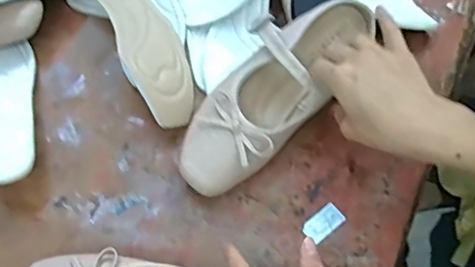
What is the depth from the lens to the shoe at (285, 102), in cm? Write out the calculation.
Opposite edges: (363, 5), (186, 182)
Physical size across the line of sight ~ 23.9 cm
Size in pixels = sqrt((363 - 186)**2 + (182 - 5)**2) = 250 px
Focal length ~ 500 px
Depth = focal length * physical size / size in pixels = 500 * 23.9 / 250 = 47.8 cm
